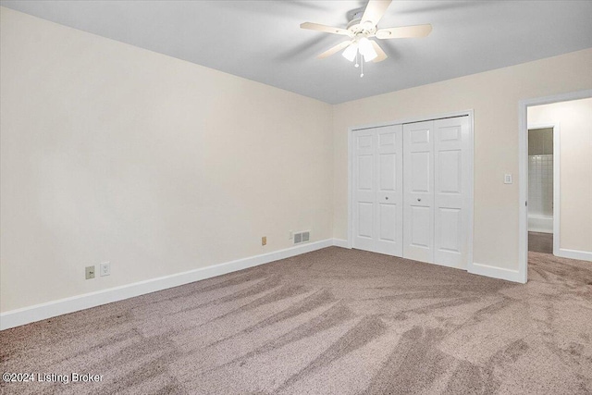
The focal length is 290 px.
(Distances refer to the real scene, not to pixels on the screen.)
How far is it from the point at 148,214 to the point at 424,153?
353 cm

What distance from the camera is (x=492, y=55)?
3043mm

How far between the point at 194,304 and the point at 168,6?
8.10 feet

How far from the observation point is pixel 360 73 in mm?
3541

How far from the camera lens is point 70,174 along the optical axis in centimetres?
253

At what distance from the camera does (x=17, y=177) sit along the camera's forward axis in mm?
2289

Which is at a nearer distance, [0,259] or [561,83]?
[0,259]

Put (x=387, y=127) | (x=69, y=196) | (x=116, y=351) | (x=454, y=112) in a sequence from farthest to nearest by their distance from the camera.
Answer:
1. (x=387, y=127)
2. (x=454, y=112)
3. (x=69, y=196)
4. (x=116, y=351)

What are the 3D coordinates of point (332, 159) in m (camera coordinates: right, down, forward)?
(0.64, -0.66, 5.11)

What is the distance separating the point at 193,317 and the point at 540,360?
246cm

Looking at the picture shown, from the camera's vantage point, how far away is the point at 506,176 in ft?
11.1

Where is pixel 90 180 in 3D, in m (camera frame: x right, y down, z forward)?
(-1.84, -0.15, 2.63)

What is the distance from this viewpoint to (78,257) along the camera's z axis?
2572 mm

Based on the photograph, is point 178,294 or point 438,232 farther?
point 438,232

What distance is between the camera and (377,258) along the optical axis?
4262mm

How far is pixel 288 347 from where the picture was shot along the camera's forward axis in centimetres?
200

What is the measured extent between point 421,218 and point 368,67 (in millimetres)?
2151

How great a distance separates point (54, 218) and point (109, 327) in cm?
102

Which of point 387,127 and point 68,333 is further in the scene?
point 387,127

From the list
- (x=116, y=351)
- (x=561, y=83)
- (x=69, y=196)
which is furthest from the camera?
(x=561, y=83)

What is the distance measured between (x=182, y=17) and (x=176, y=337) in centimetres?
247

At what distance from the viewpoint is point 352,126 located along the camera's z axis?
15.8 feet

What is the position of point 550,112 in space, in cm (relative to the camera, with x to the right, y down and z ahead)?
(386, -129, 445)
